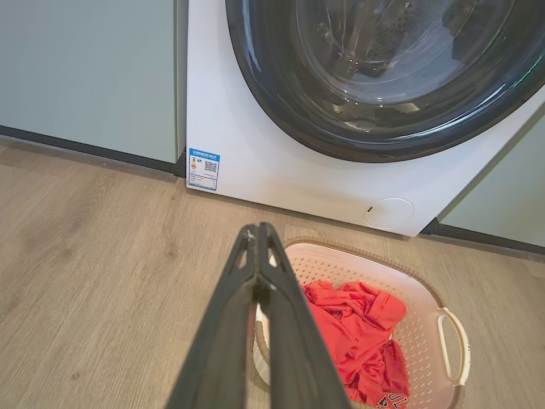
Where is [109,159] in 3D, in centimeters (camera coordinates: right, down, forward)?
(-42.6, -11.7, 71.3)

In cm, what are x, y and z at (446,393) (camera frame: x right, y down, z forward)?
(23.2, 25.2, 37.4)

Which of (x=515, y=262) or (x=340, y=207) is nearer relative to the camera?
(x=340, y=207)

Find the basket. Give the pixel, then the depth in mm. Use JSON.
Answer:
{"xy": [413, 335], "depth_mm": 479}

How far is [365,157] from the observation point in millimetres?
510

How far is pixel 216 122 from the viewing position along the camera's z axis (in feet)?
1.732

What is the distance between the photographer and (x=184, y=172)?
2.306 feet

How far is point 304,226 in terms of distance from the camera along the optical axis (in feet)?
2.312

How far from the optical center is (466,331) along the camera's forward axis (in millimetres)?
610

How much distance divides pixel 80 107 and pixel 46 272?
325mm

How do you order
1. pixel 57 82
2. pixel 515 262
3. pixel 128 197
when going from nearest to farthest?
1. pixel 57 82
2. pixel 128 197
3. pixel 515 262

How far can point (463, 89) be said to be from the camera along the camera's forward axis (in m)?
0.430

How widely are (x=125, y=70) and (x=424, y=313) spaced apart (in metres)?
0.662

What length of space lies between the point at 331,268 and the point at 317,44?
0.383m

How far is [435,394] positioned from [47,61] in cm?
82.2

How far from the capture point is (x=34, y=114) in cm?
55.8

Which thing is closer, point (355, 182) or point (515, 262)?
point (355, 182)

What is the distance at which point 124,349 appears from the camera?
44.1 centimetres
